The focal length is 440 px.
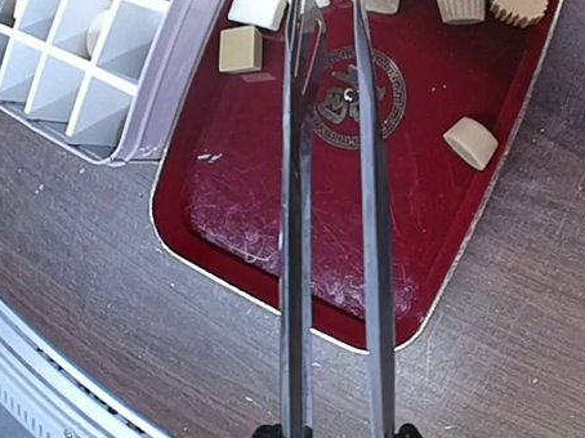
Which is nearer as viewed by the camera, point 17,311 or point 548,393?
point 548,393

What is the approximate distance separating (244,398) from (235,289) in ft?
0.28

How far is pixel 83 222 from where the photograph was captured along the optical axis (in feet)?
0.97

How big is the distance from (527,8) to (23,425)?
53.6 cm

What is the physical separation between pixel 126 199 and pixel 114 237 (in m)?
0.03

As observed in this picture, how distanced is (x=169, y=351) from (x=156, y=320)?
0.075 feet

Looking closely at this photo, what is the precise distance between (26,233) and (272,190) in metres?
0.23

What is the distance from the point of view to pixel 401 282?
0.736 ft

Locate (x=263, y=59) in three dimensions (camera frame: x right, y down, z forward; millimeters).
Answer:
(-17, -88, 233)

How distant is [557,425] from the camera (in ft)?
0.68

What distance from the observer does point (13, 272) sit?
332mm

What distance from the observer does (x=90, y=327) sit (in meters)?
0.31

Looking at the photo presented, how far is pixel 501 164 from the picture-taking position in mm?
184

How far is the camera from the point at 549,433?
208 mm

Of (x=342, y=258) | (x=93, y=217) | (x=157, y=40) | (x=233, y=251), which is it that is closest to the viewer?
(x=157, y=40)

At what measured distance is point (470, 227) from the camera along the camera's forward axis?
0.19 metres

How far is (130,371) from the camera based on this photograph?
298 mm

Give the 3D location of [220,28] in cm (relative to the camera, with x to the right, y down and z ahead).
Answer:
(-4.1, -10.3, 22.2)

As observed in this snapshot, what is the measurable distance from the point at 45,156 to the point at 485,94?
307 mm

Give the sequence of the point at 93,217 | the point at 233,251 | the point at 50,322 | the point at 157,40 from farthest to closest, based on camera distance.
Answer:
the point at 50,322, the point at 93,217, the point at 233,251, the point at 157,40

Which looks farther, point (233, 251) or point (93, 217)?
point (93, 217)

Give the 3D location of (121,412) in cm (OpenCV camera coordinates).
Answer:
(-13.8, 15.4, 30.9)

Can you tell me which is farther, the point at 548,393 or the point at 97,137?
the point at 97,137
